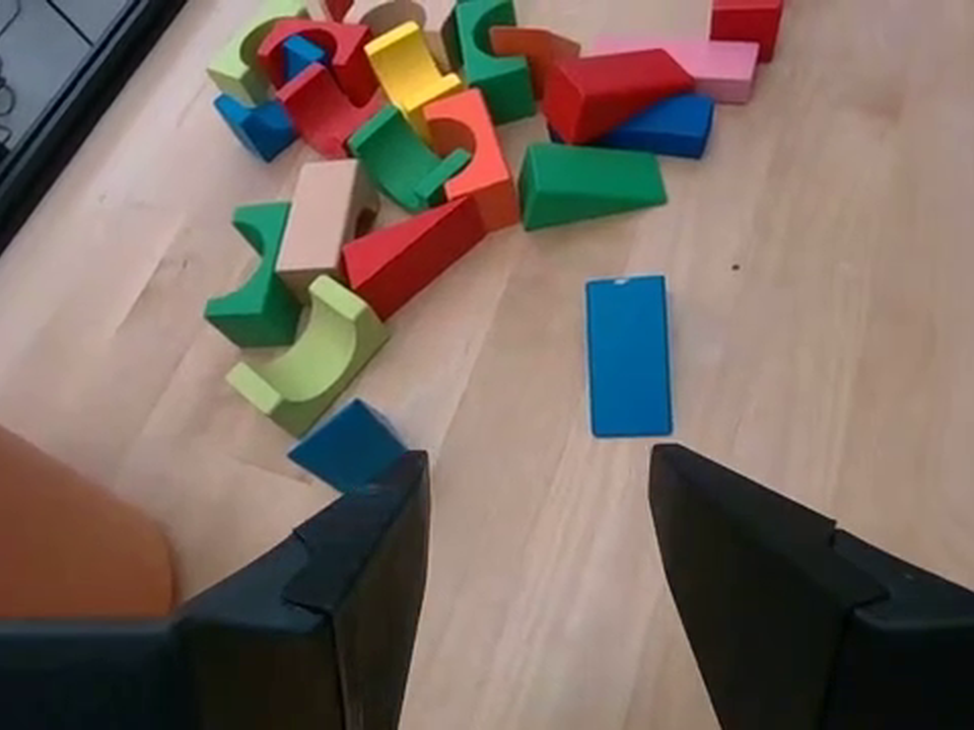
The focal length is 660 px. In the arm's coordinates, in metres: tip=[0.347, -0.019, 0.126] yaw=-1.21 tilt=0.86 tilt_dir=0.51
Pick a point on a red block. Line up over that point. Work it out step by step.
Red block: pixel (603, 88)
Where the gripper would land: (570, 609)
Offset right in the picture: about 0.030 m
Offset up in the picture: about 0.205 m
Picture right, in the arm's axes = (cos(yaw), sin(yaw)) = (cos(-1.21), sin(-1.21)) = (0.353, -0.936)
Picture up, in the arm's axes = (-sin(yaw), cos(yaw)) = (0.936, 0.353)
Move = offset right * picture right + offset up * picture up = 0.030 * (0.353, -0.936) + 0.205 * (0.936, 0.353) = (0.202, 0.044) m
Goal = tip + move = (0.347, -0.019) + (0.202, 0.044) = (0.549, 0.025) m
Length of the move = sqrt(0.202^2 + 0.044^2) = 0.207 m
Lined up before the move (within 0.02 m)? 0.207 >= 0.02, so no
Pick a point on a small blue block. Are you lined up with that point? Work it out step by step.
Small blue block: pixel (632, 408)
Where the gripper would land: (570, 609)
Offset right in the picture: about 0.027 m
Offset up in the picture: about 0.070 m
Picture right, in the arm's axes = (cos(yaw), sin(yaw)) = (cos(-1.21), sin(-1.21)) = (0.353, -0.936)
Picture up, in the arm's axes = (-sin(yaw), cos(yaw)) = (0.936, 0.353)
Move = offset right * picture right + offset up * picture up = 0.027 * (0.353, -0.936) + 0.070 * (0.936, 0.353) = (0.075, -0.001) m
Goal = tip + move = (0.347, -0.019) + (0.075, -0.001) = (0.422, -0.020) m
Length of the move = sqrt(0.075^2 + (-0.001)^2) = 0.075 m
Lined up (within 0.02 m)? 0.075 >= 0.02, so no
